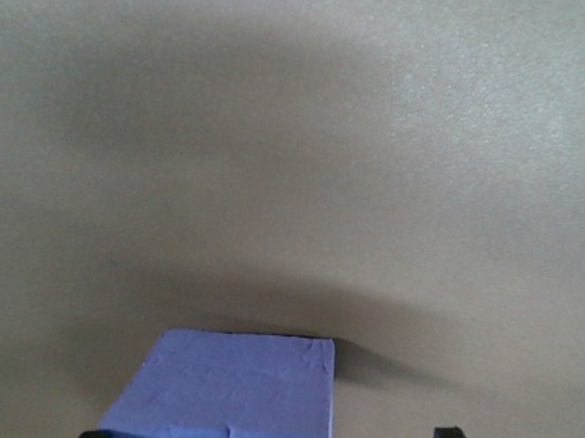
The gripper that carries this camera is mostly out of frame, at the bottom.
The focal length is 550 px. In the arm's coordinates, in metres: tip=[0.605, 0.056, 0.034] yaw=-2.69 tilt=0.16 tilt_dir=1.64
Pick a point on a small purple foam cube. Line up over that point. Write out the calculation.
Small purple foam cube: pixel (224, 421)
Going straight down, the gripper lands at: (274, 435)
Error right in the picture ≈ -0.011 m
Error up in the picture ≈ 0.013 m
Picture right, in the arm's axes = (cos(yaw), sin(yaw)) = (cos(-2.69), sin(-2.69)) = (-0.900, -0.436)
Picture up, in the arm's axes = (-sin(yaw), cos(yaw)) = (0.436, -0.900)
Move = error right × picture right + error up × picture up = -0.011 × (-0.900, -0.436) + 0.013 × (0.436, -0.900) = (0.016, -0.007) m
Goal = tip + move = (0.605, 0.056) + (0.016, -0.007) = (0.621, 0.049) m
Distance to move = √(0.016² + (-0.007)²) = 0.017 m
Lined up before moving (within 0.02 m)? 0.017 < 0.02, so yes
